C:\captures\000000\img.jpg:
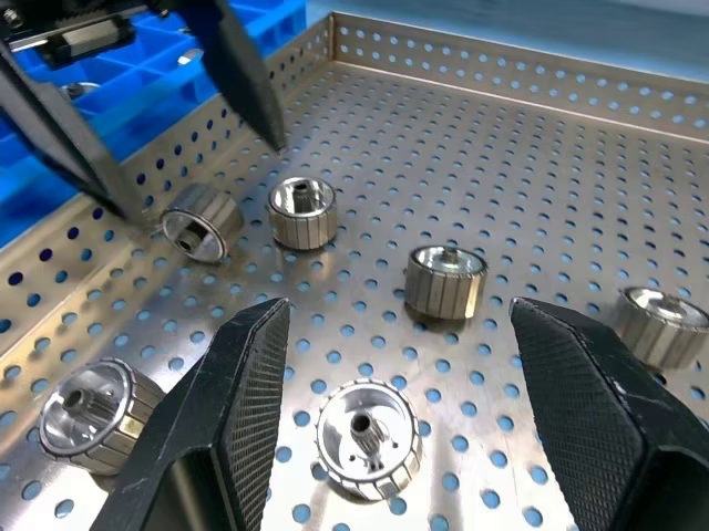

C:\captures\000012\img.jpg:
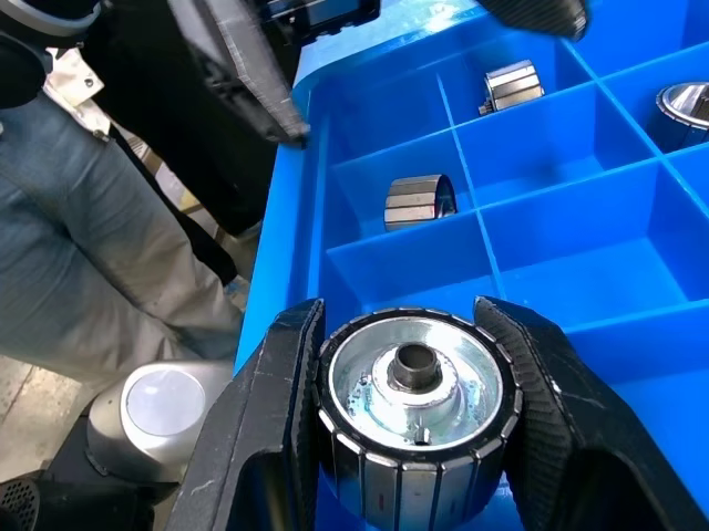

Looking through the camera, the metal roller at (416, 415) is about 2.7 in away.
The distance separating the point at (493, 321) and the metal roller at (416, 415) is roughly 1.1 in.
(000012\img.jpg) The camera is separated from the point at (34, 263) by 24.7 in.
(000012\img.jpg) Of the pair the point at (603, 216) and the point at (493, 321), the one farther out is the point at (603, 216).
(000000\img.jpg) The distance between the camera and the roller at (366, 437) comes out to 5.7 in.
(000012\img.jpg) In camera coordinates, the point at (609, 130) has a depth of 6.2 in.
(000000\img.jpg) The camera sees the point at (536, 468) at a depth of 6.6 in.
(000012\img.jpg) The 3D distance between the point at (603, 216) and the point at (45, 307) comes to 30.1 in.
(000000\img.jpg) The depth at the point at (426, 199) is 10.8 in.
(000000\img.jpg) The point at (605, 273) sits 9.3 in from the camera.
